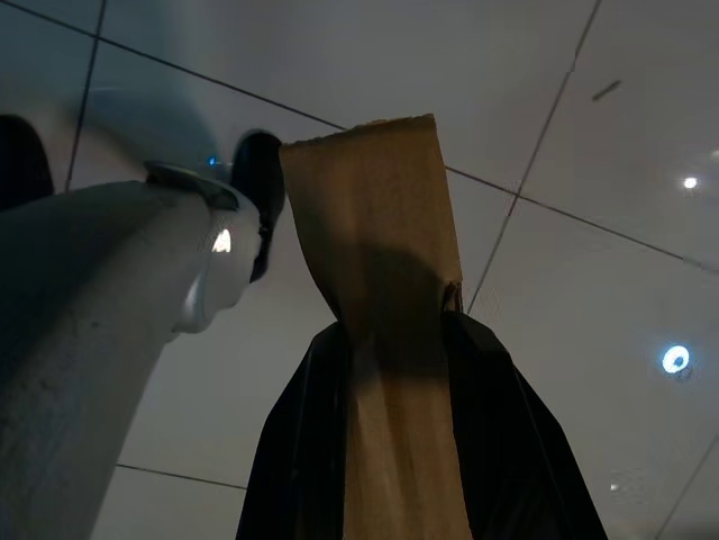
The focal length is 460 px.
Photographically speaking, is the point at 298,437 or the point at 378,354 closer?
the point at 298,437

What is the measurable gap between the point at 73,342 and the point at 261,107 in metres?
0.504

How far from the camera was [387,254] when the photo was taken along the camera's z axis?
10.5 centimetres

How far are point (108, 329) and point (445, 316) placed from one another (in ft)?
0.308

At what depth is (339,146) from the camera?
0.329ft

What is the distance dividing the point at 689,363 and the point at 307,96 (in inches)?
30.92

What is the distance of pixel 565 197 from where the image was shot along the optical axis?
66.5cm

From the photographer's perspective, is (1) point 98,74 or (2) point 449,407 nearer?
(2) point 449,407

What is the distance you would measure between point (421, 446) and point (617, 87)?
2.241 ft

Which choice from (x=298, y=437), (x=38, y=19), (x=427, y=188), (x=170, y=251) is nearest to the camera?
(x=298, y=437)

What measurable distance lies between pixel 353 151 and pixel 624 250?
0.733m

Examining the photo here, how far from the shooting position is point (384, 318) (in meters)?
0.107

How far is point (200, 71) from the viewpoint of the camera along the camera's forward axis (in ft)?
1.796

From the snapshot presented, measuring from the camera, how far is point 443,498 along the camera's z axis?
0.116 m

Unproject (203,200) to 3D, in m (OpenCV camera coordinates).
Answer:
(-0.091, -0.037, 0.261)

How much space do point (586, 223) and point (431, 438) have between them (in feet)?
2.173

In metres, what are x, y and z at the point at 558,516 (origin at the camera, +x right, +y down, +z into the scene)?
(0.027, 0.034, 0.062)

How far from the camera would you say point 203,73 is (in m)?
0.549

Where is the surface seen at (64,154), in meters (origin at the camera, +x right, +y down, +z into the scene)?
(-0.363, -0.135, 0.548)

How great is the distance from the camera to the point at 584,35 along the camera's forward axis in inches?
23.75

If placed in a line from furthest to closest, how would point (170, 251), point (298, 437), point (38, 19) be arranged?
point (38, 19) → point (170, 251) → point (298, 437)

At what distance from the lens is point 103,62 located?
53.1cm
